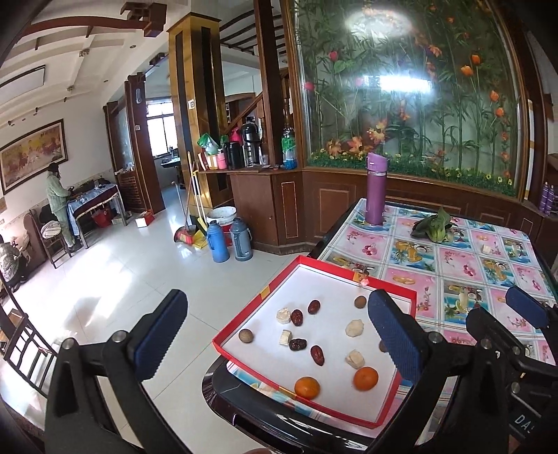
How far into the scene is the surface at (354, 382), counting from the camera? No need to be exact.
8in
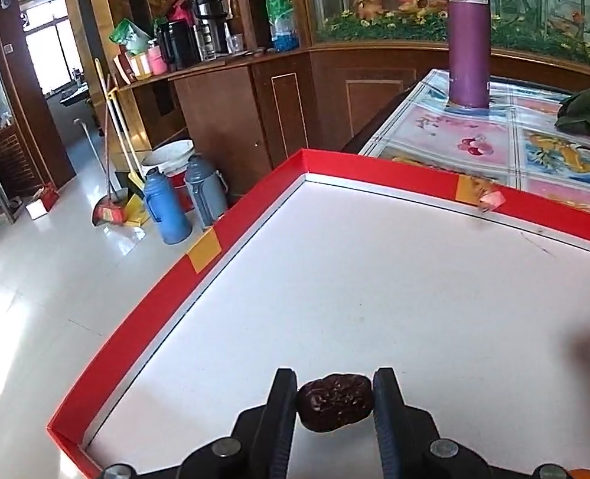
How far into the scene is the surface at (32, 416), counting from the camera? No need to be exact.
40in
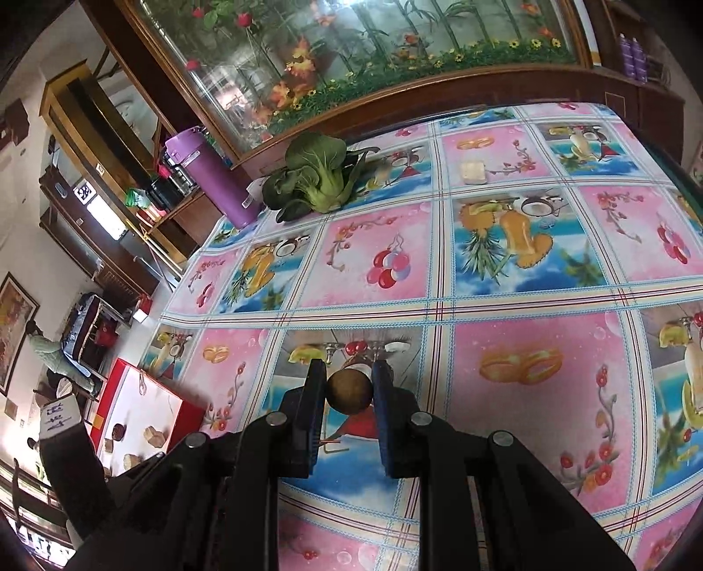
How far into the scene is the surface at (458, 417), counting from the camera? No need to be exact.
5in
